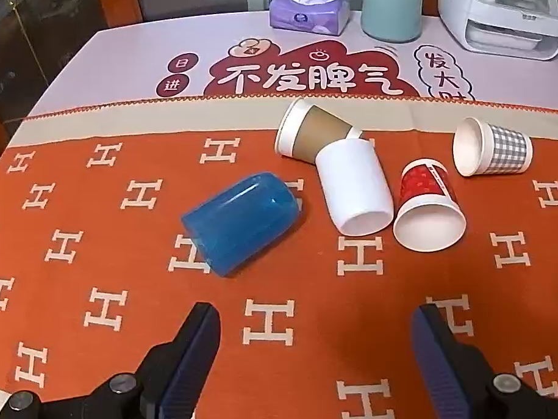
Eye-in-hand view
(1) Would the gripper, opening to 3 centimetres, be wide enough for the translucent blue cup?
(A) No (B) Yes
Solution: A
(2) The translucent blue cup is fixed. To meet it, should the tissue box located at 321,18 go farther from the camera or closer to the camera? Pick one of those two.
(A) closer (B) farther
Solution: A
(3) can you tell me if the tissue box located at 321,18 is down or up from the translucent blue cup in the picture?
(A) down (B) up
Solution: B
